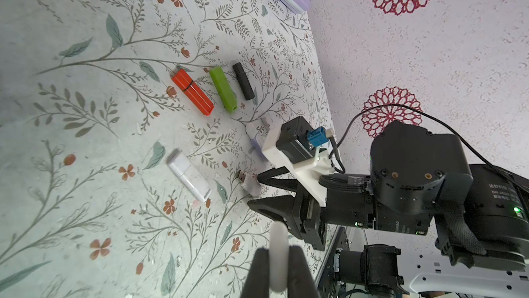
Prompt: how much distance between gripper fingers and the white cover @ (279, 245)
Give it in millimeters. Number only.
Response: 13

